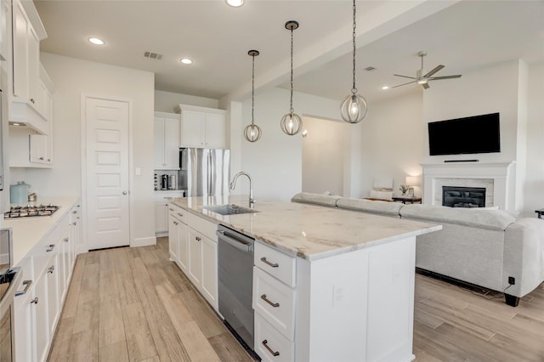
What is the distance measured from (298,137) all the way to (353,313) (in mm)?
5562

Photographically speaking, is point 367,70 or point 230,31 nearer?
point 230,31

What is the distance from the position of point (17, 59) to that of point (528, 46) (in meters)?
6.31

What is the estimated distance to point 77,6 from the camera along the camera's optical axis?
9.19 feet

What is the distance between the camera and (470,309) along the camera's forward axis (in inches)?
96.0

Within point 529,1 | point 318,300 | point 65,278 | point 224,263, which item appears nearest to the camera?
point 318,300

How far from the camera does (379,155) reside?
295 inches

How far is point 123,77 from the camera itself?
437 cm

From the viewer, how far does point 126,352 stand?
1.88m

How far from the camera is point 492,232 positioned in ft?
8.51

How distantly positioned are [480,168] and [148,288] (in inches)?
231

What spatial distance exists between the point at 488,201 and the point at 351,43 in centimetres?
418

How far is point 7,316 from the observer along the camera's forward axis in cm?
89

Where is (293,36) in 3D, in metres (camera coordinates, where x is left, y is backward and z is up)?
(-0.27, -3.38, 1.80)

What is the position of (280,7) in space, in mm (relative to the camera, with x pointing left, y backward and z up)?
(-84, -2820, 1798)

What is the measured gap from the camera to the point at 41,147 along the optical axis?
3260 mm

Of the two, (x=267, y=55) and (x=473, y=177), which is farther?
(x=473, y=177)

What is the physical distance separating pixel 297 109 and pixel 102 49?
4078 millimetres

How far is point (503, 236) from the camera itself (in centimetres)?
254

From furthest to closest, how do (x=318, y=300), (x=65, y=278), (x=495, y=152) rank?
(x=495, y=152) > (x=65, y=278) > (x=318, y=300)

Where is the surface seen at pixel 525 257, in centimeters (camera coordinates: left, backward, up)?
(-228, -246, -69)

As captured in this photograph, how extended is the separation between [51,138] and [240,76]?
117 inches

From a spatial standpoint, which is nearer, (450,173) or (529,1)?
(529,1)
